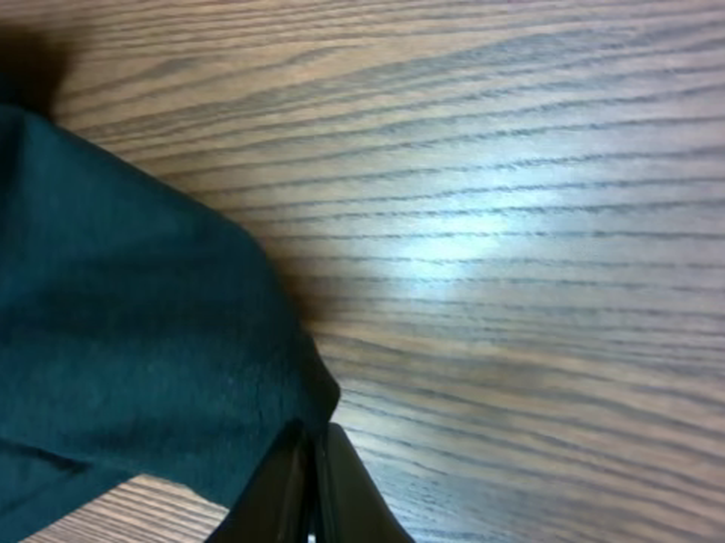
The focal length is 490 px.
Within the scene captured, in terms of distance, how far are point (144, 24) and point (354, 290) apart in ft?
0.563

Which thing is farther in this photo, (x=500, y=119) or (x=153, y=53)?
(x=153, y=53)

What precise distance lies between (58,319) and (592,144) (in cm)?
24.1

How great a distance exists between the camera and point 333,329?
20.8 cm

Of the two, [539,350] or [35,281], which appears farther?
[35,281]

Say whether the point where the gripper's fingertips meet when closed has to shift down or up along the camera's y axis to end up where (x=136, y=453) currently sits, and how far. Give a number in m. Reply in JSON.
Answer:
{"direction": "down", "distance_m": 0.047}

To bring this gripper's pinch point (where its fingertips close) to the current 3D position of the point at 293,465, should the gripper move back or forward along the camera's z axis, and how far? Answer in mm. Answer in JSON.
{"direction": "back", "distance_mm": 22}

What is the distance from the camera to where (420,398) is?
199 millimetres

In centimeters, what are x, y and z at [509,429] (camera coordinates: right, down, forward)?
(5.5, 6.0, 19.2)

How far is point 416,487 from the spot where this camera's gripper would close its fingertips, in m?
0.121

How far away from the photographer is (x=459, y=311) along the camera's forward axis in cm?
19.7

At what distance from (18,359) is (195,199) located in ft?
0.376

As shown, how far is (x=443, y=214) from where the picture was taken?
19.9 cm

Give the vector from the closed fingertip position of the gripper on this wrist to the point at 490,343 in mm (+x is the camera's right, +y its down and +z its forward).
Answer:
(59, -7, 100)

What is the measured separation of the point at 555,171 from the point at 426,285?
0.064 m

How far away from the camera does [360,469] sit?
0.072m

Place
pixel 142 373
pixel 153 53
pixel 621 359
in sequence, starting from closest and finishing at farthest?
pixel 621 359, pixel 142 373, pixel 153 53

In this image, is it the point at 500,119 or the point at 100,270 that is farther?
the point at 100,270

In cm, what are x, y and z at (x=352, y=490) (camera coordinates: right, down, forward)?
(-0.1, 2.9, 6.5)

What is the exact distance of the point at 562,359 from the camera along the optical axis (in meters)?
0.188

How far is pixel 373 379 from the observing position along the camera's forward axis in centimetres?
20.4

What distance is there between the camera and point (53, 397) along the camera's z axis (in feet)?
0.702

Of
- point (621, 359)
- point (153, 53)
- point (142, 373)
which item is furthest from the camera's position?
point (153, 53)

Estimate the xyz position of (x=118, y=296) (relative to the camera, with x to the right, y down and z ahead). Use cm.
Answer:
(-11.3, 1.2, 21.7)

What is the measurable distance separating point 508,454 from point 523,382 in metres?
0.028

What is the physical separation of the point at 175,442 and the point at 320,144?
14.5 centimetres

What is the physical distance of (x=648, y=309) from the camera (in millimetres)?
183
